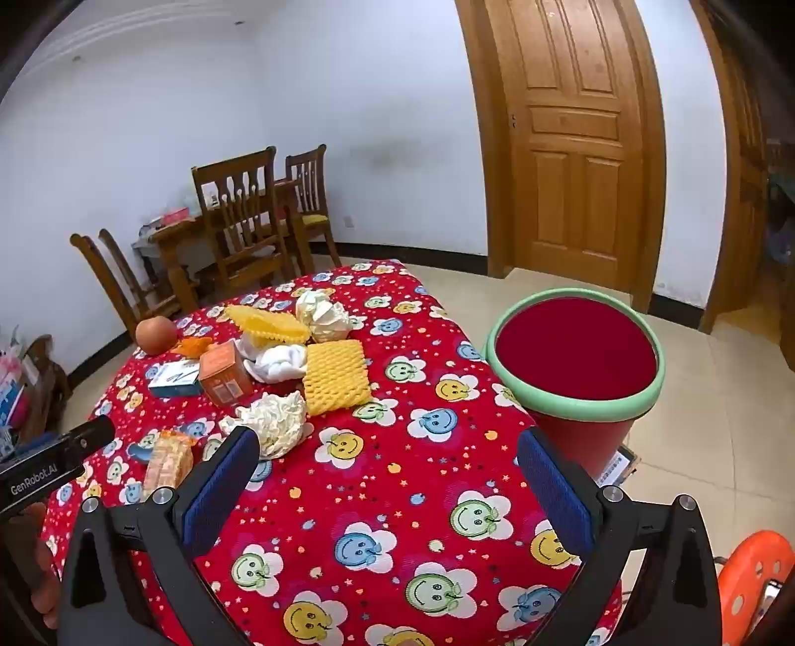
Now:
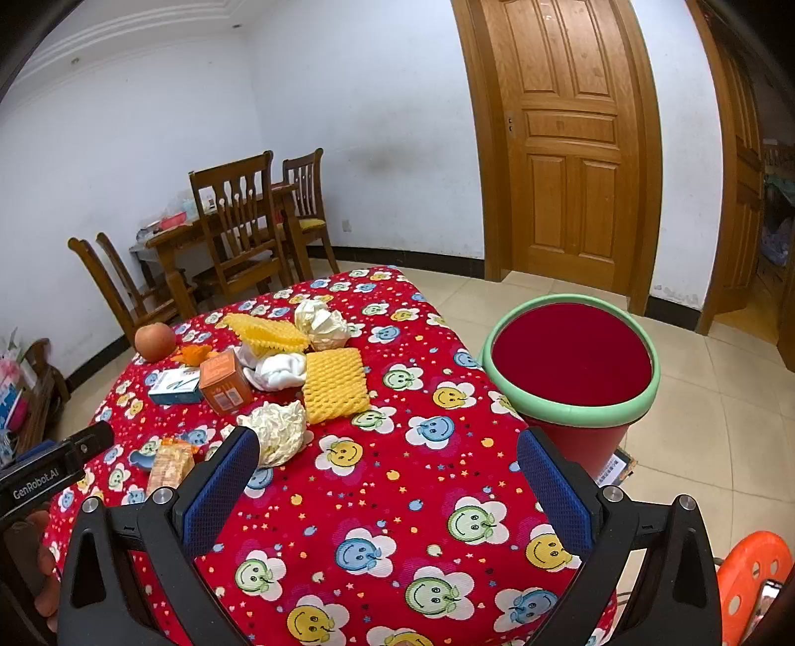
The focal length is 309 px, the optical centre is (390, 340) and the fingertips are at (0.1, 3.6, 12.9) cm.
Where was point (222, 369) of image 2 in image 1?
[222, 360]
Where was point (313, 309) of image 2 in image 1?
[315, 300]
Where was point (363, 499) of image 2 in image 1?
[363, 493]
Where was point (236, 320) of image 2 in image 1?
[237, 311]
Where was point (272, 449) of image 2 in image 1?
[271, 440]
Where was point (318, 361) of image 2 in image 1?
[319, 352]
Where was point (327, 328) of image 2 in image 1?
[329, 319]
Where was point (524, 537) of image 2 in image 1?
[529, 533]
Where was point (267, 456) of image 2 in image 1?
[266, 448]
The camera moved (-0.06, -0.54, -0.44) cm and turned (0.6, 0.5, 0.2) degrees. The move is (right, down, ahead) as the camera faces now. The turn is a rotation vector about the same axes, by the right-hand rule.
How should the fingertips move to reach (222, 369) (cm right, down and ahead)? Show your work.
Same point in image 1: (222, 360)
Lens distortion: too large to triangulate
Depth by eye ≈ 27.6 cm
Right of the camera ≈ -16.9 cm
Down from the camera ≈ 2.9 cm
Offset = (right, down, depth) - fingertips = (-16.9, 2.9, 27.6) - (0.1, 3.6, 12.9) = (-17.0, -0.7, 14.7) cm
Between the fingers? no
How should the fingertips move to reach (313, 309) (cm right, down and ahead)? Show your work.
Same point in image 1: (315, 300)
Lens distortion: small
Without the rotation = (315, 300) rotated by (-0.6, -0.5, -0.2) degrees = (312, 303)
Disparity in y = 303 - 309 = -6 px, too small to triangulate
Depth by eye ≈ 31.7 cm
Right of the camera ≈ -8.1 cm
Down from the camera ≈ -3.2 cm
Offset = (right, down, depth) - fingertips = (-8.1, -3.2, 31.7) - (0.1, 3.6, 12.9) = (-8.2, -6.8, 18.8) cm
Between the fingers? no
